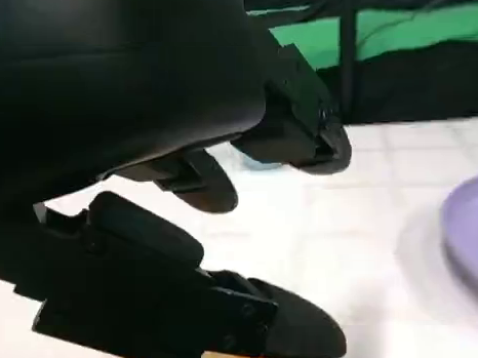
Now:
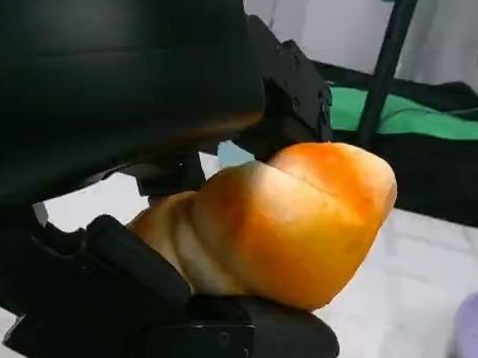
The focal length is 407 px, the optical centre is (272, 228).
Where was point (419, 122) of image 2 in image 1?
[391, 38]
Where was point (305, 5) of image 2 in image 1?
out of view
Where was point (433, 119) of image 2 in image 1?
[404, 28]
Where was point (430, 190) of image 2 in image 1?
[414, 97]
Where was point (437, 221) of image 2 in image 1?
[427, 122]
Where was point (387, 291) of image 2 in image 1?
[391, 204]
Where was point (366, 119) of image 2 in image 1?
[344, 49]
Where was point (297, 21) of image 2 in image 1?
out of view
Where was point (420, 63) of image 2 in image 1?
out of view
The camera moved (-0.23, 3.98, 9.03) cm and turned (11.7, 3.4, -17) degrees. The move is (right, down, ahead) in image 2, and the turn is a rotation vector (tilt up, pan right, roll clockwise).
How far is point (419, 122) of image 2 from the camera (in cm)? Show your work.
Match in image 1: (391, 38)
Lens distortion: small
Without the rotation = (391, 38) rotated by (-11.7, -3.4, 17) degrees = (394, 168)
Disparity in y = 168 - 122 = 46 px
Pixels from centre = 168 - 228 = -60 px
Depth = (focal length × move down - pixels from centre × move ahead) / disparity = (407 × 3.98 - (-60) × 9.03) / 46 = (1619.86 - (-541.8)) / 46 = 2161.66 / 46 = 47.0 cm
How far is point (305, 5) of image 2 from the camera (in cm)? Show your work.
Match in image 1: out of view, so can't triangulate
Estimated depth ≈ 131.6 cm
